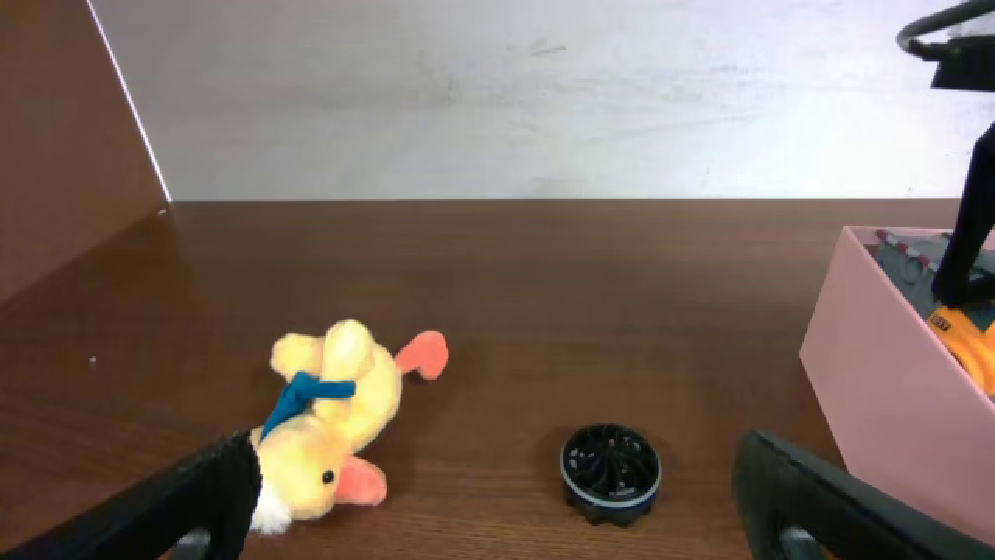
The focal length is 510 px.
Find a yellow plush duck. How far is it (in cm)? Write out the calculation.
Position in the image: (339, 371)
Edges: (320, 516), (366, 328)
Size in the image = sqrt((366 - 320)^2 + (516 - 328)^2) = 194 px
Physical size: about 9.9 cm
Depth = focal length * physical size / size in the image = 510 * 9.9 / 194 = 26.0 cm
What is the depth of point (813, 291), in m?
0.43
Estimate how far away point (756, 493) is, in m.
0.09
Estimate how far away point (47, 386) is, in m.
0.38
